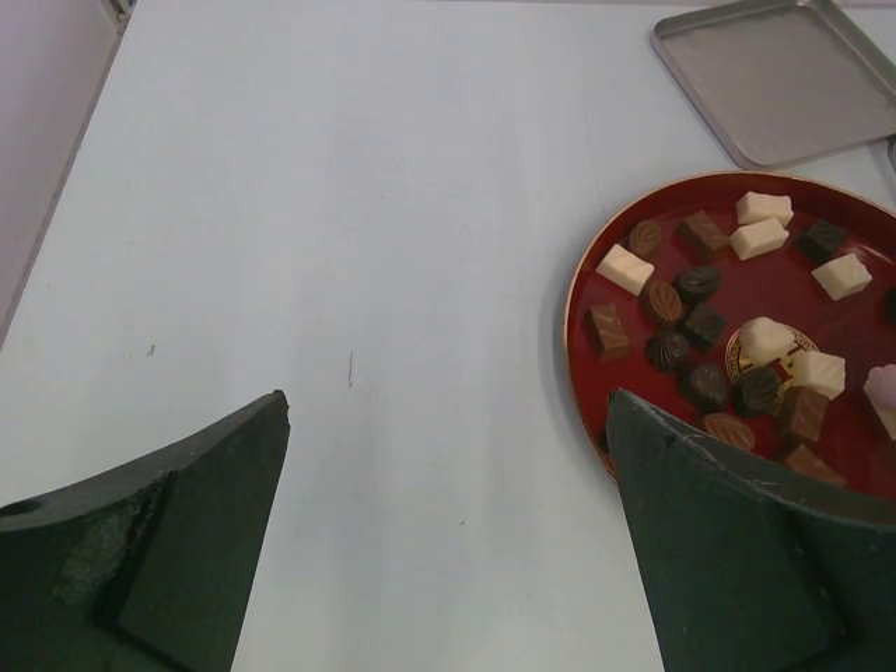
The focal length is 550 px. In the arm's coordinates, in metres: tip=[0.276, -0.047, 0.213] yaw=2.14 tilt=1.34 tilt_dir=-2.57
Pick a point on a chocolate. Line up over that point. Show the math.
Chocolate: pixel (753, 395)
Where the gripper would land: (449, 517)
Offset right in the image: about 0.195 m
Offset up in the image: about 0.072 m
Image right, in the arm's axes = (cos(yaw), sin(yaw)) = (cos(2.14), sin(2.14)) = (-0.539, 0.842)
Image up, in the arm's axes = (-sin(yaw), cos(yaw)) = (-0.842, -0.539)
Move = offset right * image right + offset up * image up = 0.195 * (-0.539, 0.842) + 0.072 * (-0.842, -0.539) = (-0.166, 0.125) m
Goal = tip + move = (0.276, -0.047) + (-0.166, 0.125) = (0.110, 0.078) m
Length of the move = sqrt((-0.166)^2 + 0.125^2) = 0.208 m
Lined up before moving (within 0.02 m)? 0.208 >= 0.02, so no
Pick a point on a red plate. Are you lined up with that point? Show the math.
Red plate: pixel (773, 286)
Where the gripper would land: (449, 517)
Offset right in the image: about 0.237 m
Offset up in the image: about 0.161 m
Image right, in the arm's axes = (cos(yaw), sin(yaw)) = (cos(2.14), sin(2.14)) = (-0.539, 0.842)
Image up, in the arm's axes = (-sin(yaw), cos(yaw)) = (-0.842, -0.539)
Move = offset right * image right + offset up * image up = 0.237 * (-0.539, 0.842) + 0.161 * (-0.842, -0.539) = (-0.263, 0.113) m
Goal = tip + move = (0.276, -0.047) + (-0.263, 0.113) = (0.013, 0.066) m
Length of the move = sqrt((-0.263)^2 + 0.113^2) = 0.286 m
Lined up (within 0.02 m)? 0.286 >= 0.02, so no
